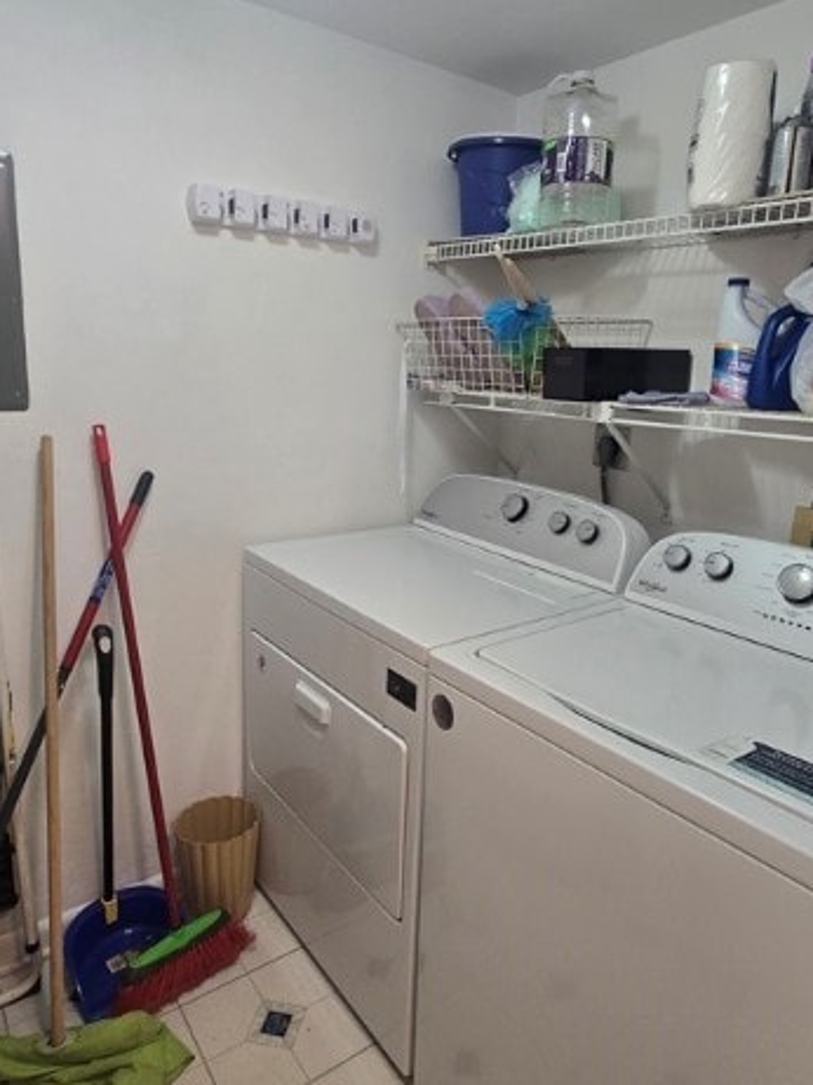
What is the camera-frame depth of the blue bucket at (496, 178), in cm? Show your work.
Edges: (494, 135), (494, 235)
True span parallel to the image plane ≈ 27.5 cm
Span in pixels = 235 − 135 = 100 px
Focal length ≈ 720 px
Depth = focal length × true span / span in pixels = 720 × 27.5 / 100 = 198.0 cm
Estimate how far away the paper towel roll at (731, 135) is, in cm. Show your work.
Edges: (742, 59), (719, 209)
True span parallel to the image plane ≈ 28.3 cm
Span in pixels = √((742 − 719)² + (209 − 59)²) = 152 px
Depth = focal length × true span / span in pixels = 720 × 28.3 / 152 = 134.1 cm
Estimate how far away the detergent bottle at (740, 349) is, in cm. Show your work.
Edges: (748, 277), (720, 403)
True span parallel to the image plane ≈ 26.1 cm
Span in pixels = √((748 − 720)² + (403 − 277)²) = 129 px
Depth = focal length × true span / span in pixels = 720 × 26.1 / 129 = 145.7 cm
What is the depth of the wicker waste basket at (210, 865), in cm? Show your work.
Edges: (237, 795), (237, 921)
True span parallel to the image plane ≈ 33.8 cm
Span in pixels = 921 − 795 = 126 px
Depth = focal length × true span / span in pixels = 720 × 33.8 / 126 = 193.1 cm
